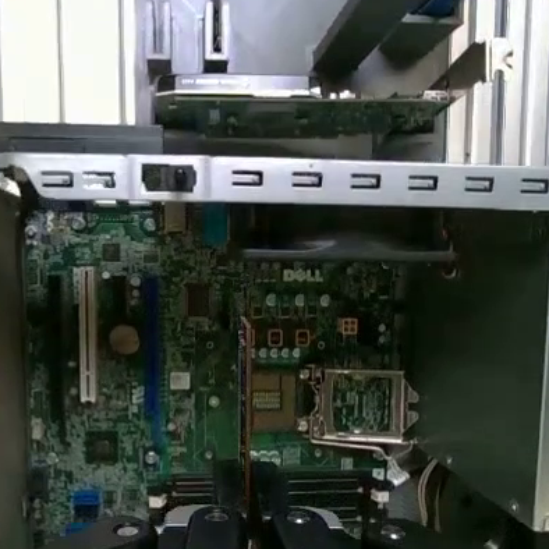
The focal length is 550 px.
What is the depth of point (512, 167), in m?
0.207
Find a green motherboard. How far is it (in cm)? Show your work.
Position in the image: (141, 293)
Endpoints: (28, 374), (397, 367)
Size in the image = sqrt((397 - 28)^2 + (374 - 367)^2) = 369 px
Actual size: about 24.8 cm
Depth = focal length * actual size / size in the image = 550 * 24.8 / 369 = 37.0 cm
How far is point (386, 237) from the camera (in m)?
0.225
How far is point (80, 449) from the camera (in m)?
0.371
